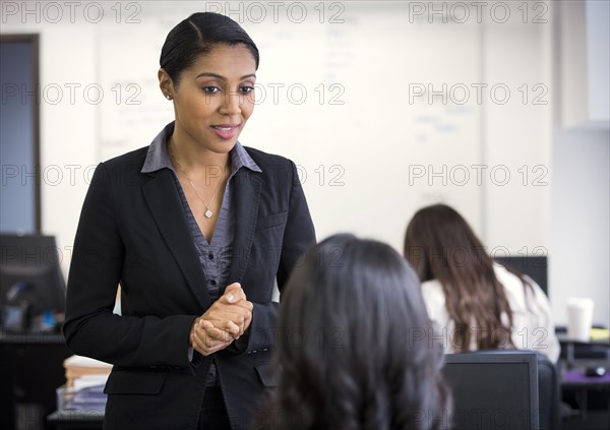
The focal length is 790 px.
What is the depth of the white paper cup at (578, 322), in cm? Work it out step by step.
Edge pixels: (580, 297), (580, 341)
Actual size ≈ 21.0 cm
Size in the image = 341 - 297 = 44 px
Distance = focal length * actual size / size in the image = 790 * 21.0 / 44 = 377.0 cm
